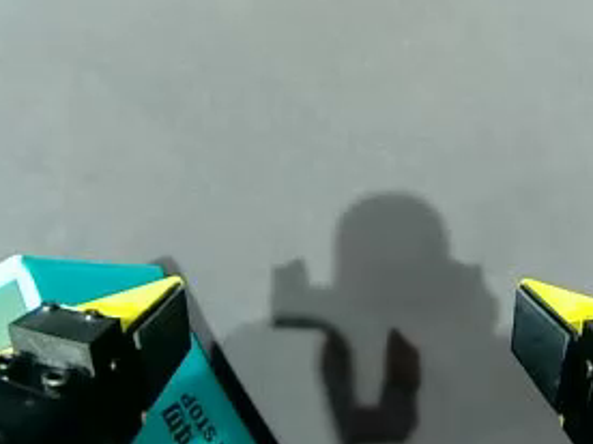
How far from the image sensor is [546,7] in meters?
0.280

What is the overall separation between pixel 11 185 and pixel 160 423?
0.783 ft

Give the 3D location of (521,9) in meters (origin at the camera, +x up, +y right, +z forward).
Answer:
(0.156, 0.167, 0.282)

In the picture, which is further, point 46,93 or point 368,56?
point 46,93

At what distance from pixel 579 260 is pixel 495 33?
6.87 inches

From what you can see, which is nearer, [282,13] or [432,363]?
[432,363]

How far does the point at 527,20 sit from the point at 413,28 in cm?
9.0

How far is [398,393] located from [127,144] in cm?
24.6

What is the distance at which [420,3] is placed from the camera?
0.958 feet

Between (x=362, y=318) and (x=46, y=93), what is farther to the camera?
(x=46, y=93)

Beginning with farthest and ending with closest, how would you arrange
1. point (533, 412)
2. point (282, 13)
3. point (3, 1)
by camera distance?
point (3, 1), point (282, 13), point (533, 412)

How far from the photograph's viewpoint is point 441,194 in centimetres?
27.9

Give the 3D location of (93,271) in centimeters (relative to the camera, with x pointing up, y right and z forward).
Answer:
(-2.8, -10.1, 21.1)

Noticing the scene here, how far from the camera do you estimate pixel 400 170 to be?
0.284 metres

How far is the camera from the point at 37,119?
0.320 metres

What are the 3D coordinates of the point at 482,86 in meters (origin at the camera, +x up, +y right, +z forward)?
(0.090, 0.126, 0.282)

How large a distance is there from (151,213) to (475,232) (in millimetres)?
214

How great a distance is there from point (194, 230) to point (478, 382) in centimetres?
20.8

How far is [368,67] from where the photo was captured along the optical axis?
0.959 feet

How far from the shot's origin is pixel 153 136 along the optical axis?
306 mm

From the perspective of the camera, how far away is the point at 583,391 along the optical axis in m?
0.074

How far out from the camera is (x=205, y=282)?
292 millimetres

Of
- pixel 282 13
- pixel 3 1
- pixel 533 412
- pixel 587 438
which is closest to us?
pixel 587 438
